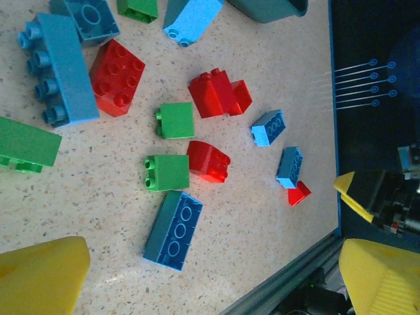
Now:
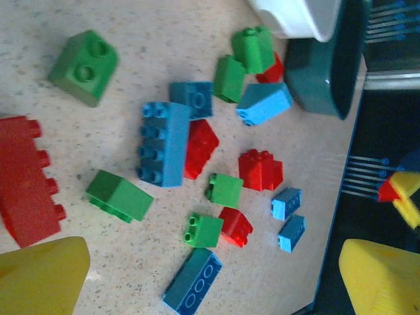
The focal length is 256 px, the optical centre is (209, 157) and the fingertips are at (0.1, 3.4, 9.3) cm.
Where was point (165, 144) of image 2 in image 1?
[53, 70]
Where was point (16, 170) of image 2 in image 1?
out of view
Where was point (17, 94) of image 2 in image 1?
out of view
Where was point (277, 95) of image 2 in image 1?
out of view
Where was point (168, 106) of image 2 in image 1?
[37, 22]
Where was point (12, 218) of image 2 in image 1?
out of view
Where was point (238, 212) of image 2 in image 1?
[208, 145]
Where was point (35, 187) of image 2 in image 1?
out of view
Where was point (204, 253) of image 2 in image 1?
[175, 196]
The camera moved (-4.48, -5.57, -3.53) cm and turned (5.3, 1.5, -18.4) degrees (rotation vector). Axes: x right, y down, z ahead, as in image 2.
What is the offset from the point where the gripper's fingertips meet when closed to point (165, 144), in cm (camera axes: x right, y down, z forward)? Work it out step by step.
In image 1: (53, 70)
Lens distortion: small
Corrected for the turn = (53, 70) rotated by (-5.3, -1.5, 18.4) degrees = (81, 50)
Shift in y = 50 − 144 = -94 px
Pixels from centre = 50 − 157 = -107 px
Depth = (focal length × move down − pixels from centre × move ahead) / shift = (256 × (-5.57) − (-107) × (-3.53)) / (-94) = (-1425.92 − 377.71) / (-94) = -1803.63 / (-94) = 19.2 cm
Right of the camera = (x − centre x) × depth / focal length = (165 − 209) × 19.2 / 256 = -3.3 cm
Down from the camera = (y − centre y) × depth / focal length = (144 − 157) × 19.2 / 256 = -1.0 cm
From the fingertips = (right, down, depth) − fingertips = (-3.3, -1.0, 19.2) − (0.1, 3.4, 9.3) = (-3.4, -4.4, 9.9) cm
If I closed now, would that point be between the fingertips? no
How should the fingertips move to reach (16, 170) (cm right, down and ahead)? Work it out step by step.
In image 1: out of view, so can't triangulate
Depth by eye ≈ 11.8 cm
Right of the camera ≈ -9.1 cm
Down from the camera ≈ 0.6 cm
From the fingertips = (right, down, depth) − fingertips = (-9.1, 0.6, 11.8) − (0.1, 3.4, 9.3) = (-9.2, -2.8, 2.5) cm
If I closed now, would that point be between the fingertips? no
